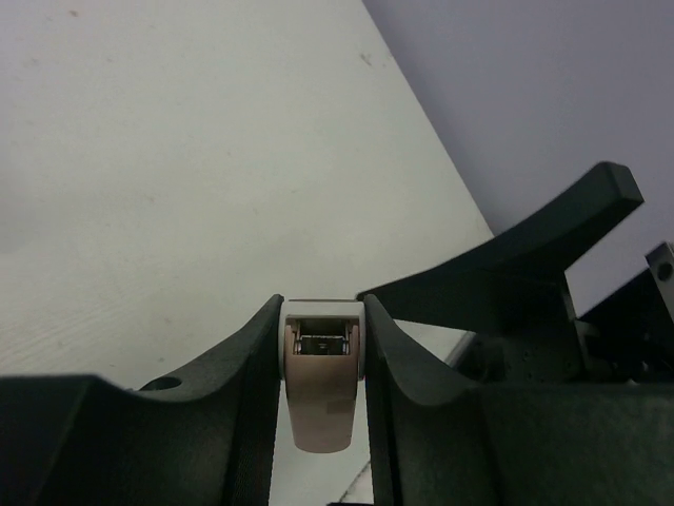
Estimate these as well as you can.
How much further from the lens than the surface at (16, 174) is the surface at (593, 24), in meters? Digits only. 0.312
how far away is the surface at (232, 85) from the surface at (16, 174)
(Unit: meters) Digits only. 0.240
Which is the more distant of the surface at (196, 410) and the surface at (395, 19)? surface at (395, 19)
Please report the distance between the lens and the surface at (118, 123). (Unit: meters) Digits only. 0.352
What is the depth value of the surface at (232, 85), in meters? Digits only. 0.457
